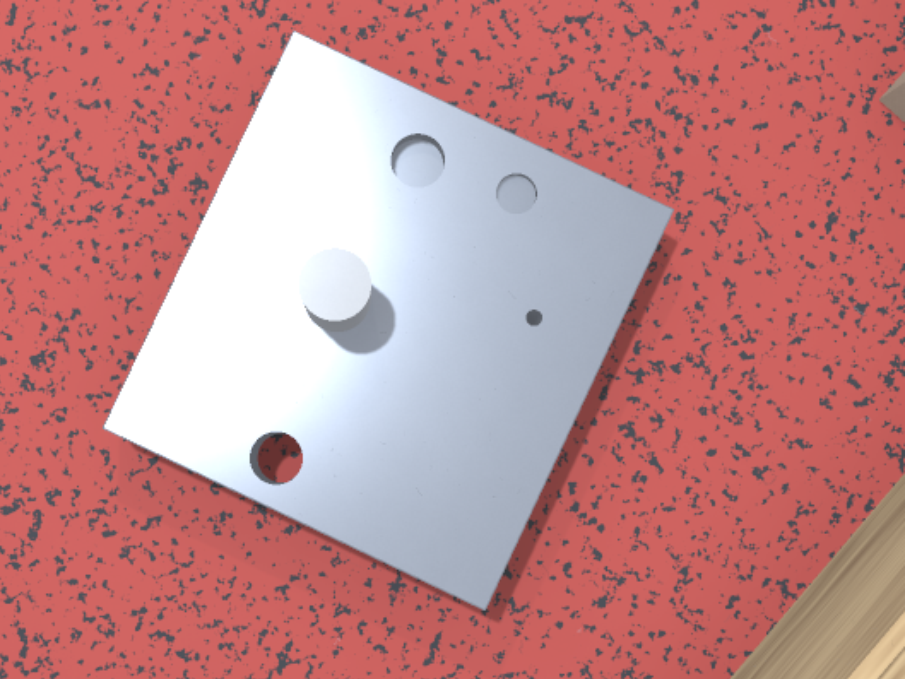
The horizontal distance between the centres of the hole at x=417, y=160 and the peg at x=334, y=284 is 5 cm.
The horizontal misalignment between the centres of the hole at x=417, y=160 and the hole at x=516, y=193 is 3 cm.
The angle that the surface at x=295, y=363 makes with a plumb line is 90°.
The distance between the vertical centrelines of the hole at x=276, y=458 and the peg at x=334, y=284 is 5 cm.
